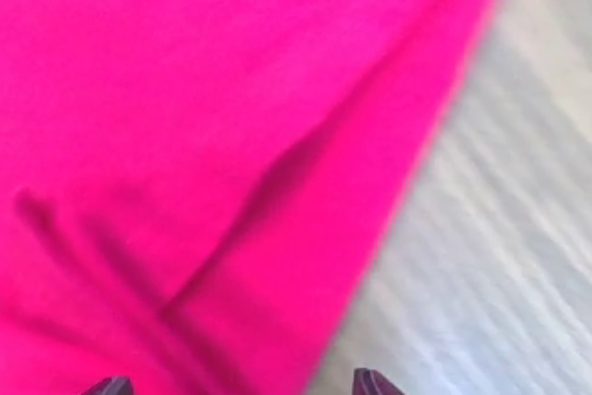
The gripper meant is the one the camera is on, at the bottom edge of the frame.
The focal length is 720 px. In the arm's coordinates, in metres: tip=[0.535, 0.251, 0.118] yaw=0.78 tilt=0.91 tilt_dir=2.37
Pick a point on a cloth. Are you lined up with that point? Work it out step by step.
Cloth: pixel (42, 125)
Where the gripper would land if lowered vertically: (258, 363)
Offset right in the image ≈ -0.067 m
Offset up in the image ≈ 0.076 m
Image right, in the arm's axes = (cos(yaw), sin(yaw)) = (cos(0.78), sin(0.78)) = (0.711, 0.703)
Image up, in the arm's axes = (-sin(yaw), cos(yaw)) = (-0.703, 0.711)
Move = offset right × image right + offset up × image up = -0.067 × (0.711, 0.703) + 0.076 × (-0.703, 0.711) = (-0.101, 0.007) m
Goal = tip + move = (0.535, 0.251) + (-0.101, 0.007) = (0.434, 0.258) m
Distance to move = √((-0.101)² + 0.007²) = 0.101 m
Lined up (within 0.02 m)? 0.101 ≥ 0.02, so no
